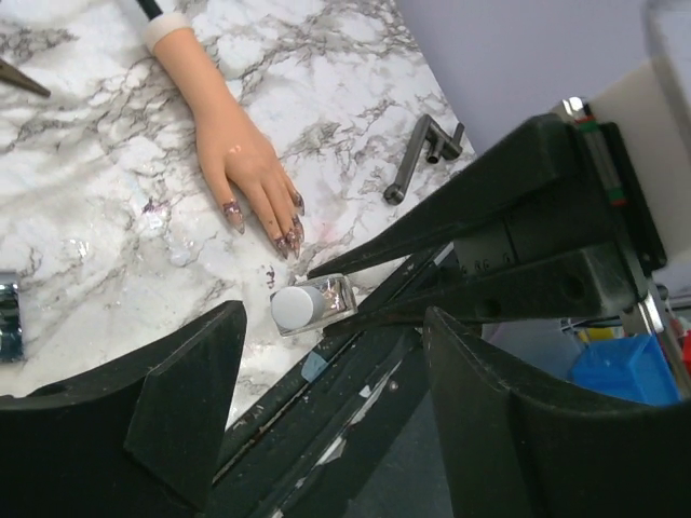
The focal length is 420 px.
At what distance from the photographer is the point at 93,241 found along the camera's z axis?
1.162 feet

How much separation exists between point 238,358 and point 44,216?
29.2 cm

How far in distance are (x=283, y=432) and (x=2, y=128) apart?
1.174ft

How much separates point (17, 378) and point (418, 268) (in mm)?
466

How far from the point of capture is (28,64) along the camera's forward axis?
0.355 m

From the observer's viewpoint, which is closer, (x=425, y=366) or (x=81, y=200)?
(x=81, y=200)

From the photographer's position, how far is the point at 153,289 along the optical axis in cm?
37.5

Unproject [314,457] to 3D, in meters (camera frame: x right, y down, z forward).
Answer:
(-0.035, 0.199, 0.434)

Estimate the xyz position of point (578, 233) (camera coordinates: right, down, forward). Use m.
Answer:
(0.077, -0.010, 0.140)

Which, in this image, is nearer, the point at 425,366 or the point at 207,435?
the point at 207,435

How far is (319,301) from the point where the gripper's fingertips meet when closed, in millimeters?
12

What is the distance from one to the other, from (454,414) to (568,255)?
6.3 cm

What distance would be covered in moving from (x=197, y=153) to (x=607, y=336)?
2.889ft

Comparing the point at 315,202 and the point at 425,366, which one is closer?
the point at 315,202

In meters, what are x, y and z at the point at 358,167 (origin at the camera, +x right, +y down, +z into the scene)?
(0.015, -0.133, 0.583)

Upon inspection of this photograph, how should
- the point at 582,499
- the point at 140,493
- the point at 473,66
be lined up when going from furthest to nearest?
the point at 473,66, the point at 140,493, the point at 582,499

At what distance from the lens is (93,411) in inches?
2.44

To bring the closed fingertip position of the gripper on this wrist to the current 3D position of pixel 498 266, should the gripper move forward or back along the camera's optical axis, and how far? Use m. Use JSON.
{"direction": "forward", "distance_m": 0.038}

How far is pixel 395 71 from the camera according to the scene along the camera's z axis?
2.283 feet

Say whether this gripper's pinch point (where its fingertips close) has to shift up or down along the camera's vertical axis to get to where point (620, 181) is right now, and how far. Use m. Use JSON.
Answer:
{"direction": "up", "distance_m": 0.044}

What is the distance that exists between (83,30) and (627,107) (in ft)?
1.503

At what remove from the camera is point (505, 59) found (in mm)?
708

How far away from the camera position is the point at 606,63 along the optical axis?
631 mm

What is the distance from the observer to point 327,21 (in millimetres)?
620

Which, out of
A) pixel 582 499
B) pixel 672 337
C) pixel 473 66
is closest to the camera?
pixel 582 499

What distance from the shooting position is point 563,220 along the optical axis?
14.5 cm

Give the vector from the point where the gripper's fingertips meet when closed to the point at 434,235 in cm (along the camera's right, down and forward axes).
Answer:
(4.0, -3.0, 1.8)
